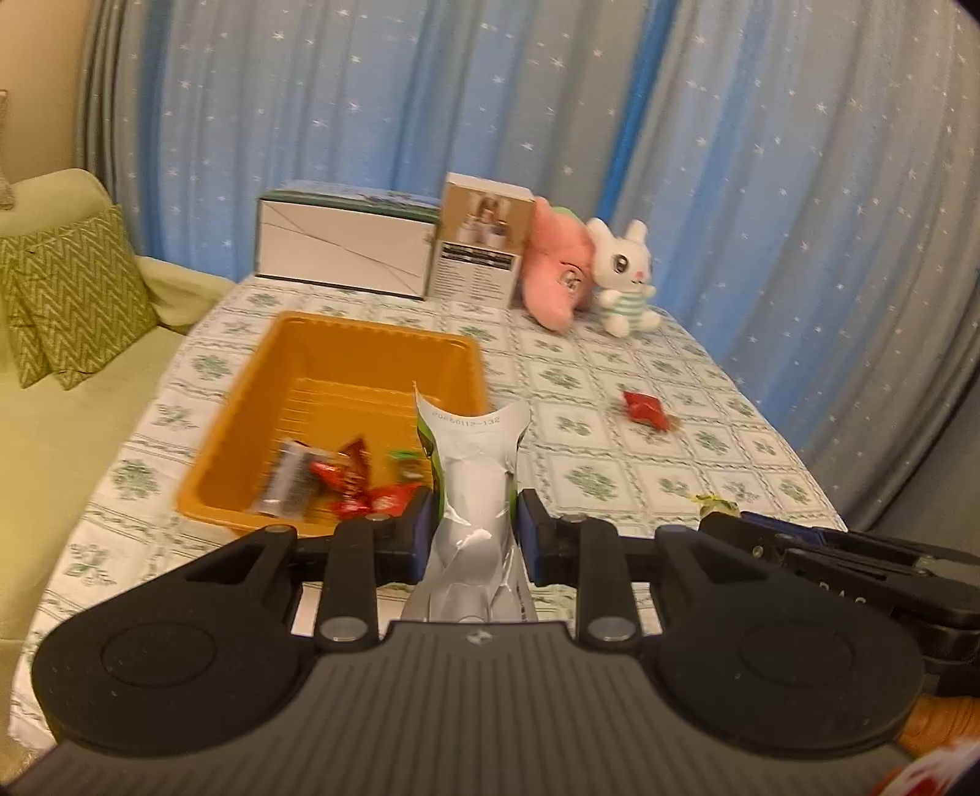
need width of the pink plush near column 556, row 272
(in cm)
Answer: 11.0 cm.
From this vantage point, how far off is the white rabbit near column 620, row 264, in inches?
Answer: 26.4 in.
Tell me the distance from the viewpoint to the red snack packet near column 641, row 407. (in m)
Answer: 0.517 m.
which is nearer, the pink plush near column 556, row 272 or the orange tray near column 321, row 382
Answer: The orange tray.
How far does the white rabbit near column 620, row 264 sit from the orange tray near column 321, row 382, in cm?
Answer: 47.6 cm.
